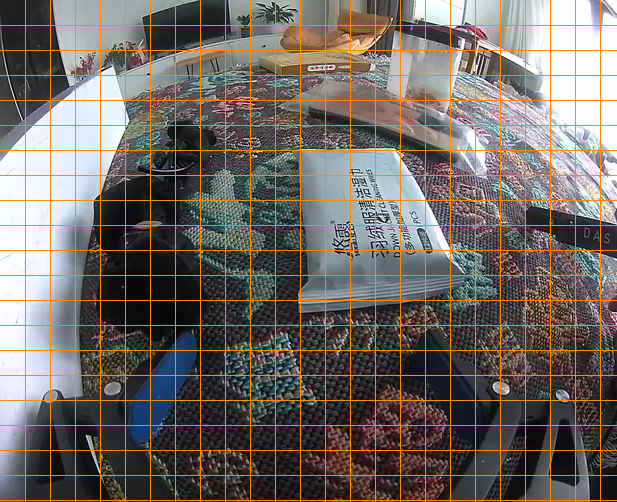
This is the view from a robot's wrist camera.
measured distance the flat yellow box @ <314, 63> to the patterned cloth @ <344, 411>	48.1cm
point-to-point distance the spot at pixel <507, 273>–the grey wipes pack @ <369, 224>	10.5cm
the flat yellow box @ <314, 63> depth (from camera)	37.0cm
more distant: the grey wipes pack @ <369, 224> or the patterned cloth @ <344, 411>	The grey wipes pack
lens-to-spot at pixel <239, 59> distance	208.5cm
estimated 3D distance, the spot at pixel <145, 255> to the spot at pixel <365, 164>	13.6cm
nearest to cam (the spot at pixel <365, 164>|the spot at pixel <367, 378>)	The spot at pixel <367, 378>
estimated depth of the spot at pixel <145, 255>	8.8cm
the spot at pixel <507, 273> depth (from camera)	13.4cm
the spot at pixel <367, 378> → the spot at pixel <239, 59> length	292.9cm
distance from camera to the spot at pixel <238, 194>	17.5cm
